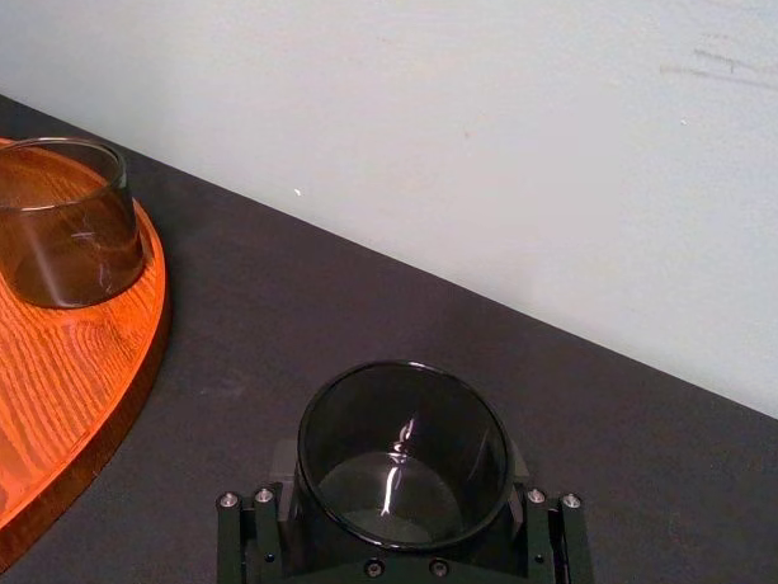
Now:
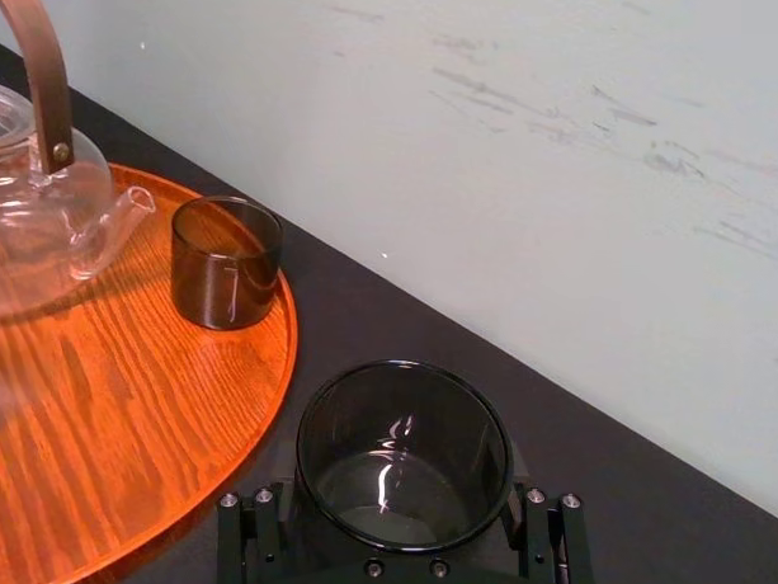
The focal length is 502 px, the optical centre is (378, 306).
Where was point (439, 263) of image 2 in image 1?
[357, 187]
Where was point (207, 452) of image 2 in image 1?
[27, 469]
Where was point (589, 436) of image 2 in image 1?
[565, 370]
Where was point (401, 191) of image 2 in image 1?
[294, 103]
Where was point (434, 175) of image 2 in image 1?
[325, 73]
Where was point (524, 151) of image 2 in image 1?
[423, 11]
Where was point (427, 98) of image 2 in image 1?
out of view
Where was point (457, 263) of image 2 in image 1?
[377, 183]
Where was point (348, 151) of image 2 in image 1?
[223, 67]
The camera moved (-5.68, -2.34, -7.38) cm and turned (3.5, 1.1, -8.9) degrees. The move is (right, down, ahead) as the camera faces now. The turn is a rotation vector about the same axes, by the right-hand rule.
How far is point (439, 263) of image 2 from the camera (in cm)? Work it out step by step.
Match in image 1: (357, 187)
Lens distortion: small
Corrected for the turn = (357, 187) rotated by (-3.5, -1.1, 8.9) degrees = (364, 216)
Parallax in x = 364 − 439 = -75 px
Pixels from centre = 364 − 378 = -14 px
Depth = (focal length × move right − pixels from centre × move ahead) ÷ parallax = (502 × (-5.68) − (-14) × (-7.38)) ÷ (-75) = (-2851.36 − 103.32) ÷ (-75) = -2954.68 ÷ (-75) = 39.4 cm
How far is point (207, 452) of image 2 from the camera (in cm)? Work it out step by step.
Match in image 1: (27, 469)
Lens distortion: small
Corrected for the turn = (27, 469) rotated by (-3.5, -1.1, 8.9) degrees = (-19, 447)
Parallax in x = -19 − 207 = -226 px
Pixels from centre = -19 − 378 = -397 px
Depth = (focal length × move right − pixels from centre × move ahead) ÷ parallax = (502 × (-5.68) − (-397) × (-7.38)) ÷ (-226) = (-2851.36 − 2929.86) ÷ (-226) = -5781.22 ÷ (-226) = 25.6 cm
